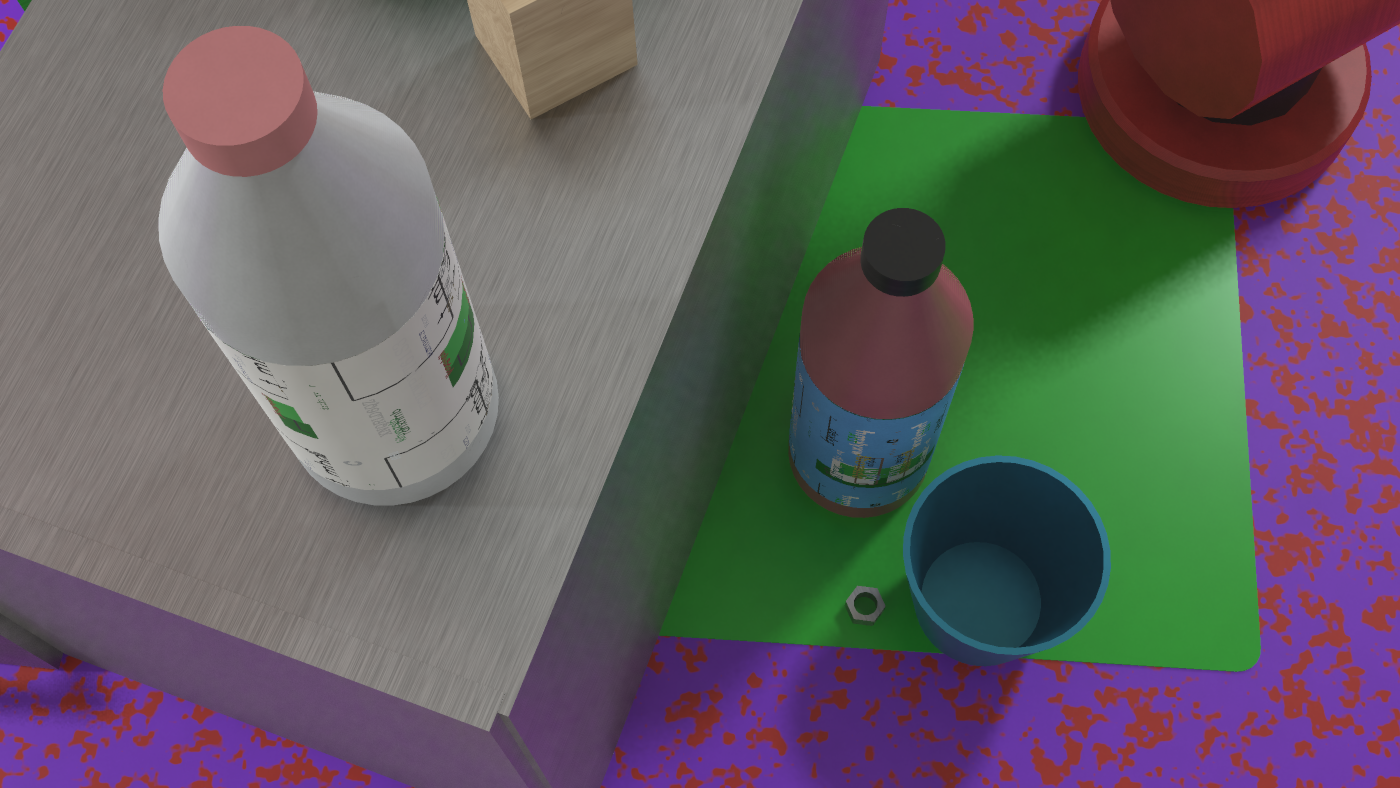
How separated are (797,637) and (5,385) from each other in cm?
37.7

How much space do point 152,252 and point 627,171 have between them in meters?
0.159

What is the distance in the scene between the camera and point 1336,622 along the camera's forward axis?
2.509 ft

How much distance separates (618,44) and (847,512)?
1.000ft

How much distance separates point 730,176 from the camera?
1.803 ft

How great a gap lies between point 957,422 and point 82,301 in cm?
42.5

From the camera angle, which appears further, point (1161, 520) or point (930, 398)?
point (1161, 520)

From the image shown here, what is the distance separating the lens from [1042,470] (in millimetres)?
711

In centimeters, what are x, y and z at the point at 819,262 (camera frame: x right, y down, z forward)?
(6.1, -6.7, 83.8)

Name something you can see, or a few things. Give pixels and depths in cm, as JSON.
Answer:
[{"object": "bottle", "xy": [877, 367], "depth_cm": 63.7}]

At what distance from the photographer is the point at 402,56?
1.868 ft

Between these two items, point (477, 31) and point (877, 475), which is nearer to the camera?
point (477, 31)

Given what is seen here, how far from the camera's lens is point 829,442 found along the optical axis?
710 mm

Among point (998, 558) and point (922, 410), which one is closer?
point (922, 410)

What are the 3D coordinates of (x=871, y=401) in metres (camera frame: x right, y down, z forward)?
(0.068, 0.003, 0.651)

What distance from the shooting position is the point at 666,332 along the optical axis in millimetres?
528

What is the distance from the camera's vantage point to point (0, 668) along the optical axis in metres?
0.765

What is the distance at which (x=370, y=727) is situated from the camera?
1.913ft
